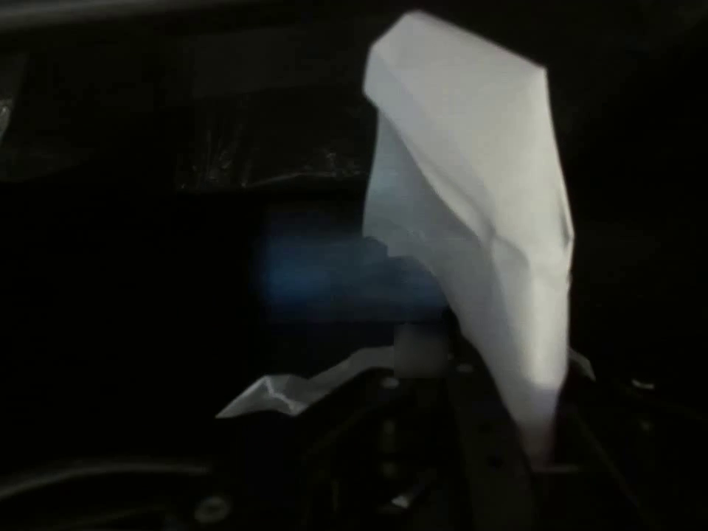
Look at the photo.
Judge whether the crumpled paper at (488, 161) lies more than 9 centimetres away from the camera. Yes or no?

Yes

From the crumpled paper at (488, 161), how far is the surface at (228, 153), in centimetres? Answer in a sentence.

Measured point to point, the crumpled paper at (488, 161) and the surface at (228, 153) are 44.1 centimetres apart.

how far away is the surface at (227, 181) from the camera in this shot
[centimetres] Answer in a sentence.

In camera coordinates, the surface at (227, 181) has a depth of 52.7 centimetres.

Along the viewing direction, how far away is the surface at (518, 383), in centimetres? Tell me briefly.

The surface at (518, 383) is at a depth of 11.6 centimetres.

